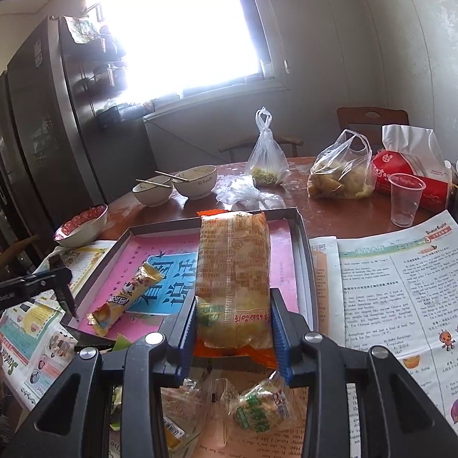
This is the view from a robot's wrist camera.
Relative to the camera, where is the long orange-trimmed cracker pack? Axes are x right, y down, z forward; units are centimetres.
(-0.1, 1.9, 11.5)

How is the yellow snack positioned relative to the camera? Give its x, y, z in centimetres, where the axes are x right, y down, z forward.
(-13.4, 7.3, 25.1)

